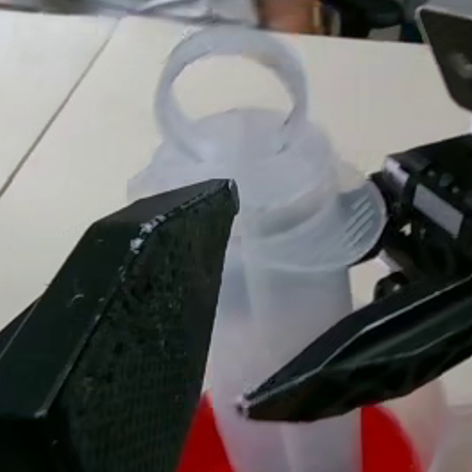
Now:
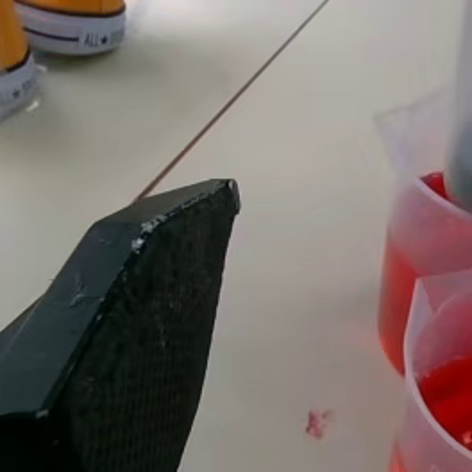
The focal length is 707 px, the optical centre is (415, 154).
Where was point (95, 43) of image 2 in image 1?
out of view
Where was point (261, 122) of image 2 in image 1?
out of view
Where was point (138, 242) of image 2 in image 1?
on the gripper
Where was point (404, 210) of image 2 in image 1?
out of view
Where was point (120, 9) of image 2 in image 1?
out of view
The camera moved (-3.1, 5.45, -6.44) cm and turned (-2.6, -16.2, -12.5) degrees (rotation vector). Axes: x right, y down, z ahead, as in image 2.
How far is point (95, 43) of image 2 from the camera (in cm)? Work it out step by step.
Same point in image 1: out of view, so can't triangulate
Depth ≈ 44.1 cm
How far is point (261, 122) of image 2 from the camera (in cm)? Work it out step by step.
Same point in image 1: out of view, so can't triangulate
Depth ≈ 43.2 cm
